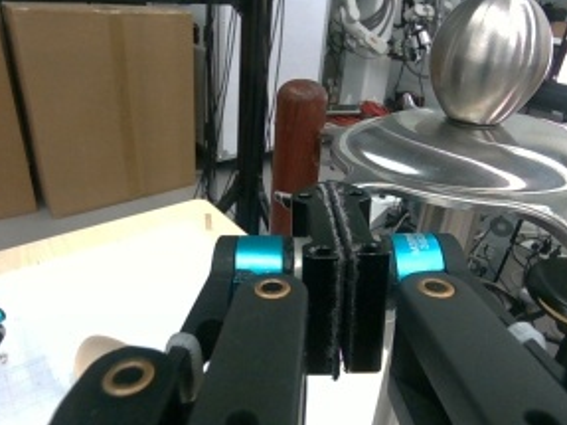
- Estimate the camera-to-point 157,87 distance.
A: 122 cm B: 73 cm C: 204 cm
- C
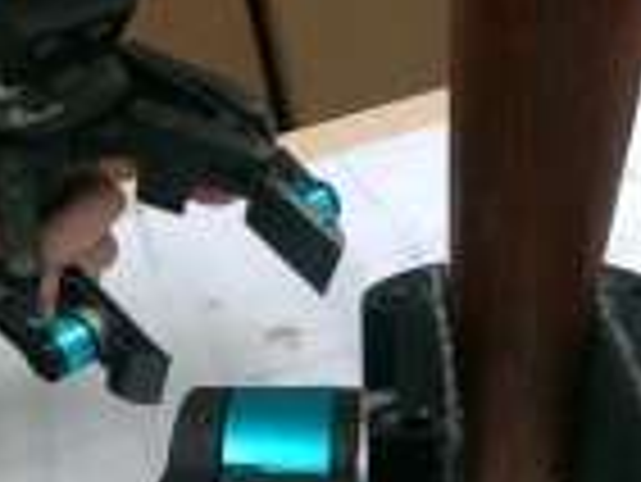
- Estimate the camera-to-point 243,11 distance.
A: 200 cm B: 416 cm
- A
